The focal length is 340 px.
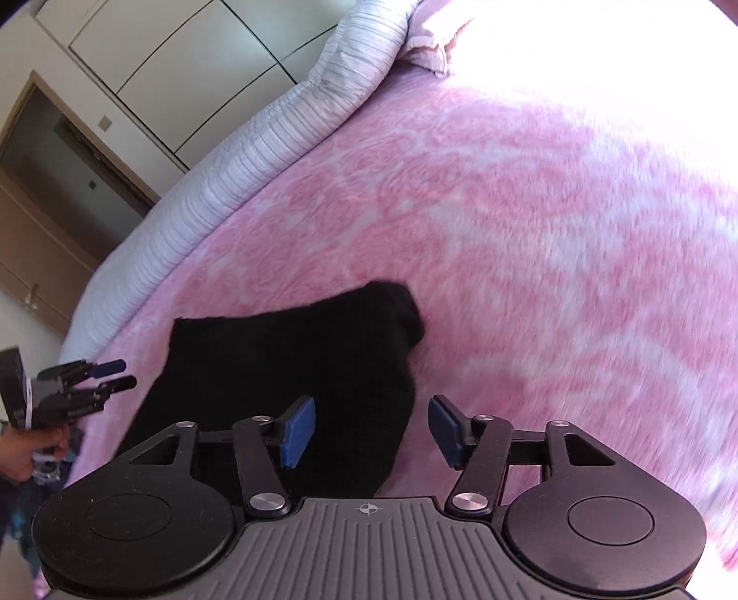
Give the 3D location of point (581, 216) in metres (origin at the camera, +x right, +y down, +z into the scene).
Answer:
(0.149, -0.074, 0.205)

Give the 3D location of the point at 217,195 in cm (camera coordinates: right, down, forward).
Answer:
(-33.3, -26.6, 65.1)

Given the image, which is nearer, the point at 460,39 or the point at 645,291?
the point at 645,291

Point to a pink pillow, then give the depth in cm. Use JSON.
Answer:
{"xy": [429, 46], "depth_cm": 49.2}

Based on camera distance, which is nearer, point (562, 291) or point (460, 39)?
point (562, 291)

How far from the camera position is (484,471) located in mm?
69

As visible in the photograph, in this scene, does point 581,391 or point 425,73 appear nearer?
point 581,391

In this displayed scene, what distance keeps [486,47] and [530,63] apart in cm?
16.3

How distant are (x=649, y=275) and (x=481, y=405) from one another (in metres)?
0.130

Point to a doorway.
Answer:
[70,176]

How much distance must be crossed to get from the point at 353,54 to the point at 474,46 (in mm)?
237

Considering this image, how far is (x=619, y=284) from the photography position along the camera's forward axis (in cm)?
16.6

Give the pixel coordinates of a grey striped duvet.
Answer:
(258, 138)

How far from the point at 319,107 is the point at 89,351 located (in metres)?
1.014

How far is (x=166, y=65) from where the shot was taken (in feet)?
4.172

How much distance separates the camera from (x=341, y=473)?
0.169m

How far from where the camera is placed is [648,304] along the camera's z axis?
148mm

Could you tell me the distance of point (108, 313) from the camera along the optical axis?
0.783 m

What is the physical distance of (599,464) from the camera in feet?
0.223

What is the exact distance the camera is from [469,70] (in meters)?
0.407
